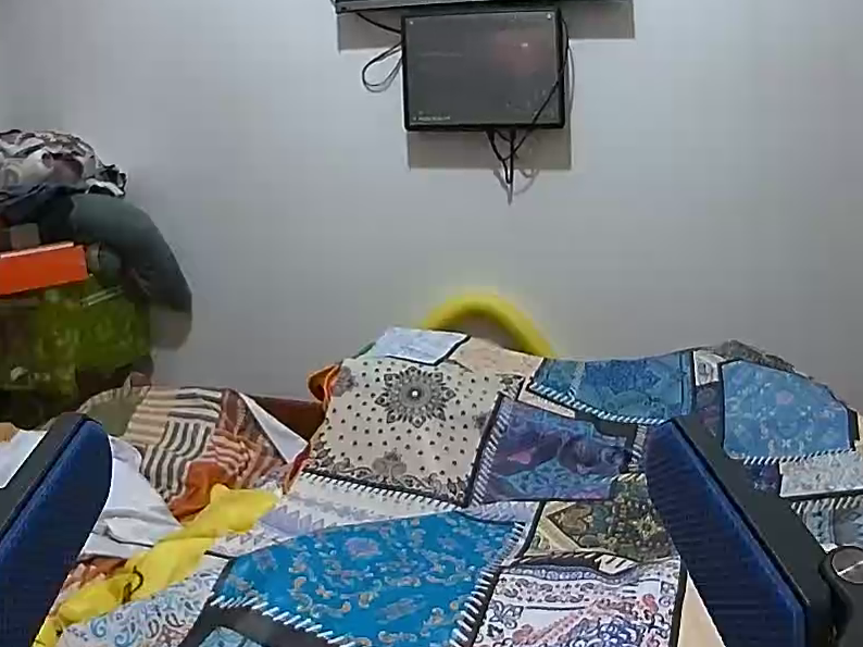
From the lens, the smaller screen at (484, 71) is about sixty-two inches away.
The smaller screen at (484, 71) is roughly fifteen inches across.
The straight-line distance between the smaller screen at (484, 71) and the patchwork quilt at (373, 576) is fifty inches.
